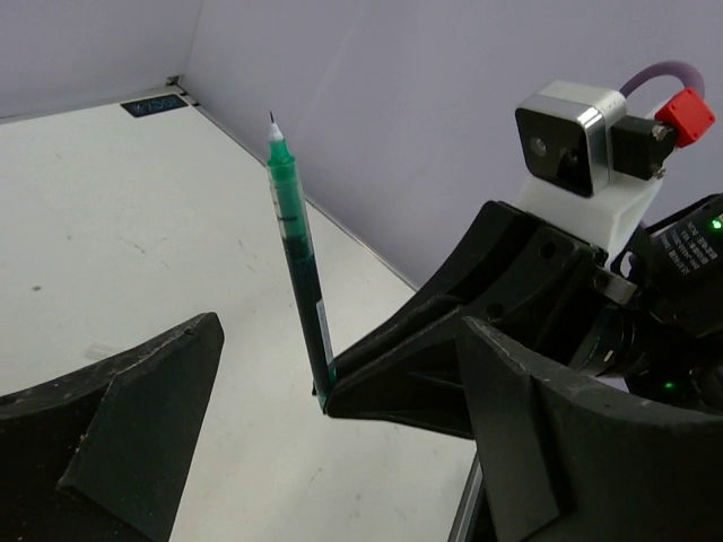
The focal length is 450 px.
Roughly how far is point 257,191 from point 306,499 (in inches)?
17.16

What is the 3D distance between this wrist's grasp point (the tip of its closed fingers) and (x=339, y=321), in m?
0.441

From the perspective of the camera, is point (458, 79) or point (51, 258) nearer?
point (51, 258)

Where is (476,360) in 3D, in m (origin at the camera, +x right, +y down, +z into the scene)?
(0.035, 0.024, 0.127)

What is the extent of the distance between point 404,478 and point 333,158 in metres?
0.486

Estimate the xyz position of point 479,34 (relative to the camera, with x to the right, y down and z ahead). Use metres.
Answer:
(0.160, -0.305, 0.558)

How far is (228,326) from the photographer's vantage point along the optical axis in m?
0.501

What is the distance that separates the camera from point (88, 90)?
24.84 inches

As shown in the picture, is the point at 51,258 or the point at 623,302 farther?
the point at 51,258

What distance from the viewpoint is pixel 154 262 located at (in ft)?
1.662

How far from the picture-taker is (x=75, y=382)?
8.8 centimetres

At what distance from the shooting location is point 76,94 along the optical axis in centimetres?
61.7

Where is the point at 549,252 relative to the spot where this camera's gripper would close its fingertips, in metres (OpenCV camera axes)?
(0.088, -0.026, 0.037)

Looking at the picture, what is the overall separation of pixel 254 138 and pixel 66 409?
2.476ft

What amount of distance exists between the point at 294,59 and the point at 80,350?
51.1 centimetres

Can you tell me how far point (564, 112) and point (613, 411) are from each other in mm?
148

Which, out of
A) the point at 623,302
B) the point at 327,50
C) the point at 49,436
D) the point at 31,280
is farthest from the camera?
the point at 327,50

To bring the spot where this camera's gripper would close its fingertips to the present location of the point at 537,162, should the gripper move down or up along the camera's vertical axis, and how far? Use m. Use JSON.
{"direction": "up", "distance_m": 0.069}

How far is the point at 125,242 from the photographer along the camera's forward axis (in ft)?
1.654

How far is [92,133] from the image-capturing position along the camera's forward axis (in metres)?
0.585

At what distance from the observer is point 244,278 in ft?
1.823

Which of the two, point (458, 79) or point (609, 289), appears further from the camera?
point (458, 79)

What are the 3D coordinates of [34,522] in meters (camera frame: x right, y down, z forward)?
(-0.050, 0.039, 0.069)

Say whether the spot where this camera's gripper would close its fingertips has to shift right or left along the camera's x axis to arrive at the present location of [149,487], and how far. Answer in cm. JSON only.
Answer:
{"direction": "left", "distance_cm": 4.2}

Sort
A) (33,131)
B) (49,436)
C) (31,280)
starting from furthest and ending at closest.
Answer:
(33,131) → (31,280) → (49,436)

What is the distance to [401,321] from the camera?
0.654ft

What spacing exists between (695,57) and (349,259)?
477 mm
